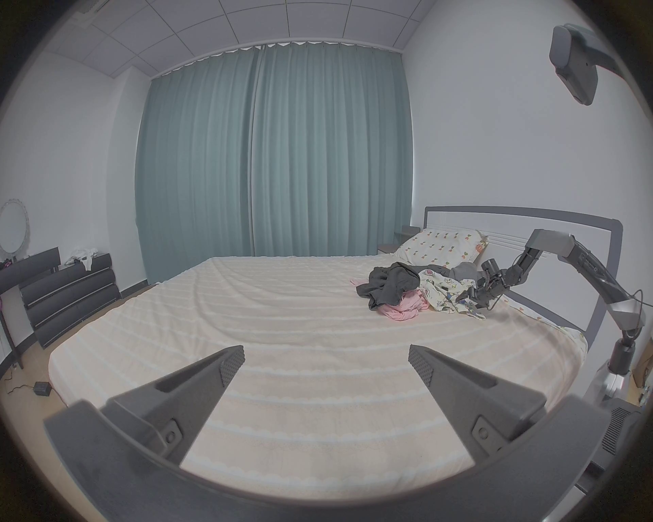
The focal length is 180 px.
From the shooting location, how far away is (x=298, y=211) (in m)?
1.675

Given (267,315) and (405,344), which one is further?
(267,315)

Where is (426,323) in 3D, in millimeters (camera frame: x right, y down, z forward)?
(343, 214, 531)

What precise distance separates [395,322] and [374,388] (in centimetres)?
27.7

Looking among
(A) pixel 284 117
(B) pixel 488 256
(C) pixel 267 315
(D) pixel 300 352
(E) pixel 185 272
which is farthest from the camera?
(A) pixel 284 117

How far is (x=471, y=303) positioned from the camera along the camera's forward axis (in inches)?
22.45

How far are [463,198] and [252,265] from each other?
1585 millimetres

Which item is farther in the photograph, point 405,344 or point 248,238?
point 248,238

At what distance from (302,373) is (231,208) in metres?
1.714

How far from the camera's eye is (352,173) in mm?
1618

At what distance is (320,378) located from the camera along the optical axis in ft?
1.140

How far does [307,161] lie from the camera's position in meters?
1.559

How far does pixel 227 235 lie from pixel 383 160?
5.890 feet

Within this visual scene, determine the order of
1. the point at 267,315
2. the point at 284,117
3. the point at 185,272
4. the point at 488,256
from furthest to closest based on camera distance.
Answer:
1. the point at 284,117
2. the point at 185,272
3. the point at 488,256
4. the point at 267,315

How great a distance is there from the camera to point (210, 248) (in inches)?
66.62

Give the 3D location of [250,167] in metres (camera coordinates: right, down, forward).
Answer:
(-0.735, -0.907, 1.510)

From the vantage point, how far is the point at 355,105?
143.0 centimetres

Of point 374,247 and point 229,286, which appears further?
point 374,247

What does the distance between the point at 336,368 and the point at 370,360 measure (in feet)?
0.297

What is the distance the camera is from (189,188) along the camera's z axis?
1.509 meters

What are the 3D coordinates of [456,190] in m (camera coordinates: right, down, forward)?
(0.973, -0.526, 1.066)

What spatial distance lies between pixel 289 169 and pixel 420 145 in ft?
4.365

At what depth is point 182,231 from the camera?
5.308 ft
